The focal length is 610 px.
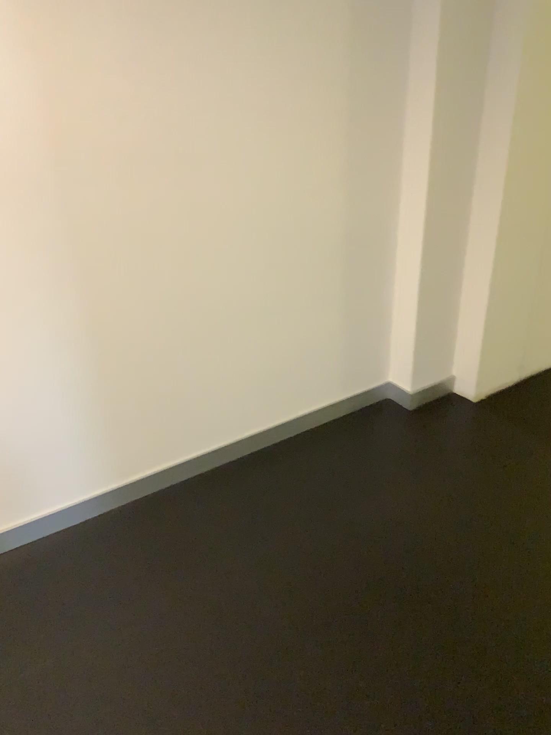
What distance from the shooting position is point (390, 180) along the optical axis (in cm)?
222

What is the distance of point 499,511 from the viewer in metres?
2.04

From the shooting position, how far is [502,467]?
88.1 inches

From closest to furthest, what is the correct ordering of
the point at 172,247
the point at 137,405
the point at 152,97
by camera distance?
the point at 152,97 < the point at 172,247 < the point at 137,405

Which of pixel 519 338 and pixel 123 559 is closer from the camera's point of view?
pixel 123 559

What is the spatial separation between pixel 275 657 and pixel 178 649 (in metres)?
0.26

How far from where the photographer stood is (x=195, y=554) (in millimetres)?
1920

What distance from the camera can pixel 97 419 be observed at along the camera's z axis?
1.97 m

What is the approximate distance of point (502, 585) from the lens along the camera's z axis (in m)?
1.78

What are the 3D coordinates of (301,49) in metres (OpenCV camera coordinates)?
(0.07, -0.95, 1.85)

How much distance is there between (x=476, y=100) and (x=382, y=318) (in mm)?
860

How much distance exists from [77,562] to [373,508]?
0.97 m

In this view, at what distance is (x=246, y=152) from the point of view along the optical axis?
1887 millimetres

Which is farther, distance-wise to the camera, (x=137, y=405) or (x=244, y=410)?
(x=244, y=410)

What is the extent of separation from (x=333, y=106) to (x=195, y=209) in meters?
0.58

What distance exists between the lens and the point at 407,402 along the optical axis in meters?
2.60

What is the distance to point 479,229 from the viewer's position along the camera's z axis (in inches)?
92.6

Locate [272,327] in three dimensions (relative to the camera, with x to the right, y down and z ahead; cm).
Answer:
(-1, -14, 222)

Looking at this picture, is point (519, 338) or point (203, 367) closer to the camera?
point (203, 367)

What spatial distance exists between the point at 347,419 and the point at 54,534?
120 centimetres

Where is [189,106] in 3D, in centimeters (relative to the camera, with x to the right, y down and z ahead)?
(-25, -73, 173)

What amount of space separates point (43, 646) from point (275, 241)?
139cm

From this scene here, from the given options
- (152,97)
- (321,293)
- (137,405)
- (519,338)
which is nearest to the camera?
(152,97)
